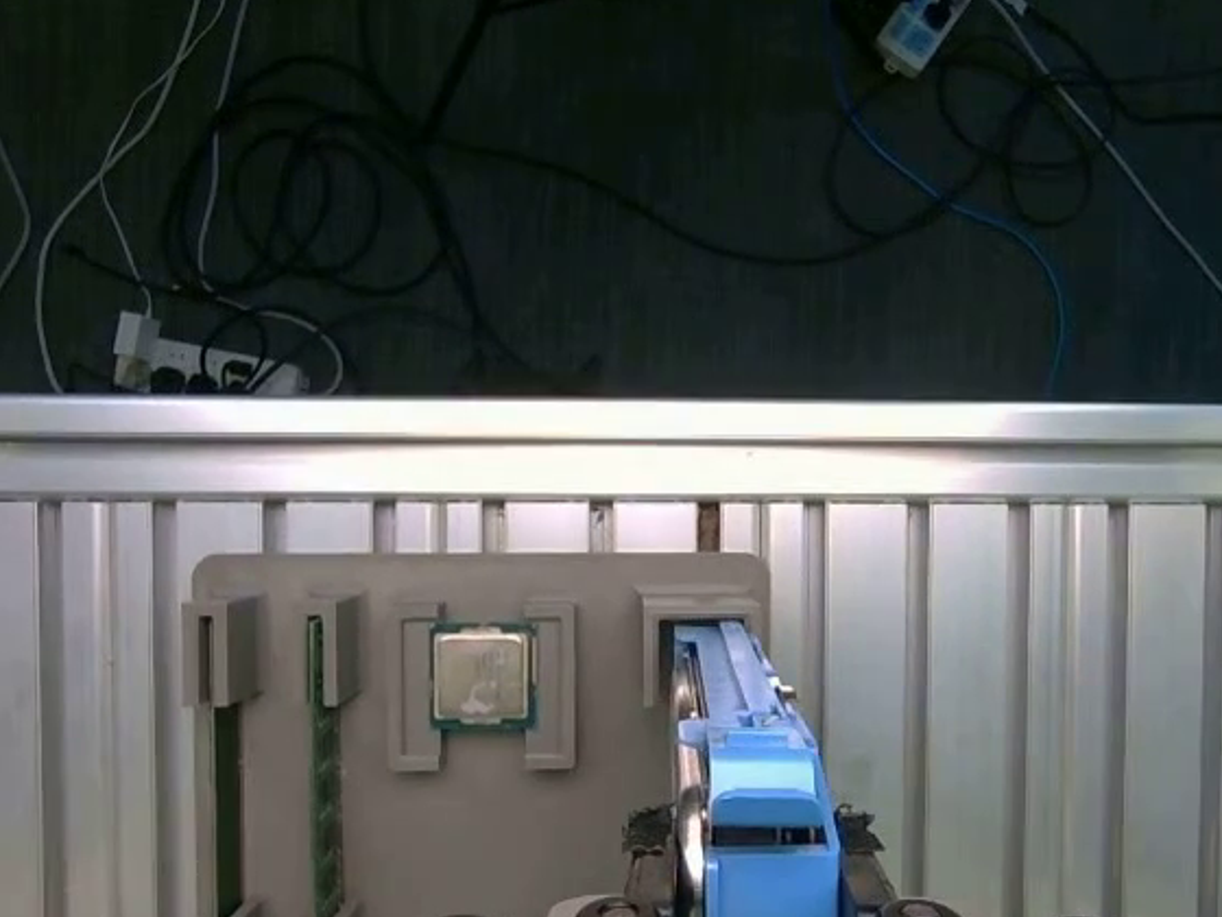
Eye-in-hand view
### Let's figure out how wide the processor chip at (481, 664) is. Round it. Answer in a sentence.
The estimated width of the processor chip at (481, 664) is 0.03 meters.

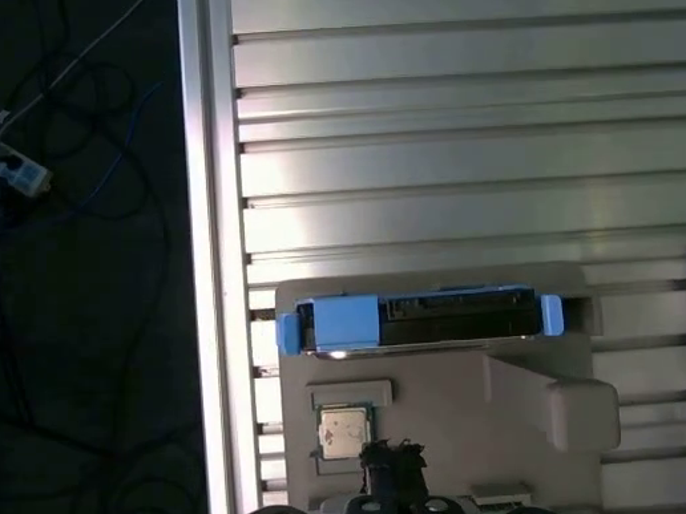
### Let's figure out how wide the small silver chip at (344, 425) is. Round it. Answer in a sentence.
The estimated width of the small silver chip at (344, 425) is 0.03 meters.

